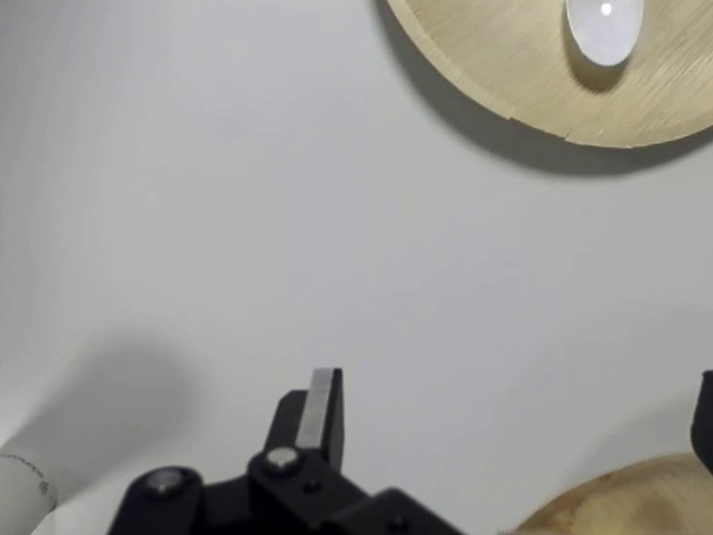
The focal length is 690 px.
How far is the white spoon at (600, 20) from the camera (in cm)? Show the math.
Physical size ≈ 3.7 cm
Endpoints: (567, 20), (641, 20)
Apparent size = 641 − 567 = 74 px
Distance from the camera = focal length × physical size ÷ apparent size = 690 × 3.7 ÷ 74 = 34.5 cm
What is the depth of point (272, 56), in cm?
37.3
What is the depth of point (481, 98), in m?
0.355
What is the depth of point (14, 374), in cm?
43.6
